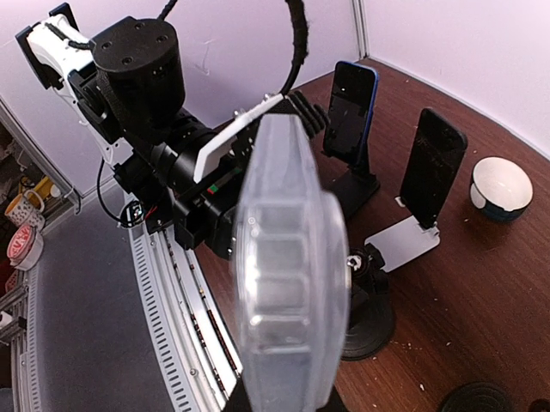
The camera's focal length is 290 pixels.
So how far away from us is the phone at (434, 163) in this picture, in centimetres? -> Roughly 29.6 cm.
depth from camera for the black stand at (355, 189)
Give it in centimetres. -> I'd estimate 50.5 cm.
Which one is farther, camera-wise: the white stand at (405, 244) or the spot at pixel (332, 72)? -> Looks like the spot at pixel (332, 72).
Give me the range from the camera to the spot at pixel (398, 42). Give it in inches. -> Roughly 28.2 in from the viewpoint.
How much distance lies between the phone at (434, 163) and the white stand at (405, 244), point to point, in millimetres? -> ~162 mm
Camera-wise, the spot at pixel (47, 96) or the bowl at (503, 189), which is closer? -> The closer one is the bowl at (503, 189).
